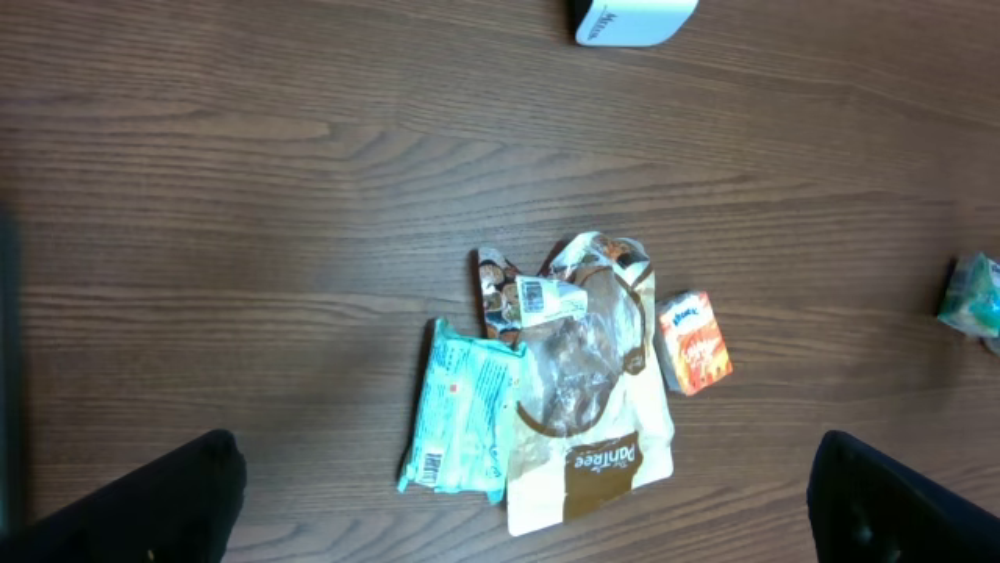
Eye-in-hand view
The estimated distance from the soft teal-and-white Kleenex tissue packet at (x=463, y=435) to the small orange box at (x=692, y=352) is 19.7 centimeters.
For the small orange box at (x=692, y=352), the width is 5.5 centimeters.
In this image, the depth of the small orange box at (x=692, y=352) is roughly 41.3 centimeters.
